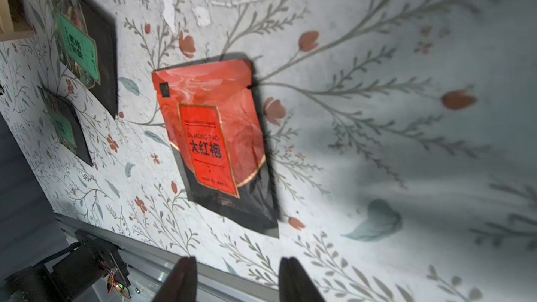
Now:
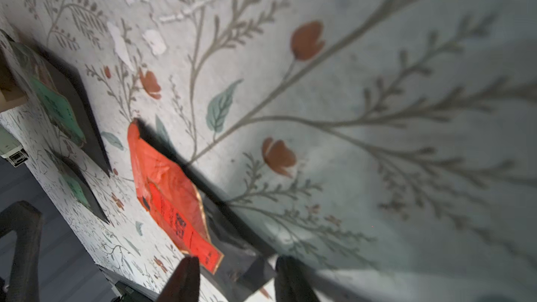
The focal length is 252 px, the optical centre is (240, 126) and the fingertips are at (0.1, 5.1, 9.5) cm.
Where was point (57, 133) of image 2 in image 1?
[61, 72]
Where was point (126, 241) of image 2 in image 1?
[107, 183]
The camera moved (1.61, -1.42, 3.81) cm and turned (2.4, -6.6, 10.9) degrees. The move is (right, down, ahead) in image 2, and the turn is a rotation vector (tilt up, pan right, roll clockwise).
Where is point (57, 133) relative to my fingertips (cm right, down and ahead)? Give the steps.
Same point in image 1: (61, 72)
Lens distortion: small
Without the rotation = (61, 72) rotated by (-2.4, 6.6, -10.9) degrees = (97, 116)
Shift in x = 97 - 57 = 40 px
Pixels from centre = 97 - 240 = -143 px
Depth = (focal length * move right - pixels from centre * move ahead) / shift = (252 * 1.61 - (-143) * 3.81) / 40 = (405.72 - (-544.83)) / 40 = 950.55 / 40 = 23.8 cm
Right of the camera = (x - centre x) * depth / focal length = (57 - 240) * 23.8 / 252 = -17.3 cm
Down from the camera = (y - centre y) * depth / focal length = (133 - 126) * 23.8 / 252 = 0.7 cm
Offset = (right, down, depth) - fingertips = (-17.3, 0.7, 23.8) - (0.1, 5.1, 9.5) = (-17.4, -4.4, 14.3) cm
Would the fingertips close on that exact spot? no
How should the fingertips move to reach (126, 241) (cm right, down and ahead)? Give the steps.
Same point in image 1: (107, 183)
Lens distortion: small, but non-square pixels can throw off triangulation
Depth: about 26.6 cm
Right of the camera: about -12.0 cm
Down from the camera: about 11.3 cm
Offset = (right, down, depth) - fingertips = (-12.0, 11.3, 26.6) - (0.1, 5.1, 9.5) = (-12.1, 6.2, 17.1) cm
Would the fingertips close on that exact spot? no
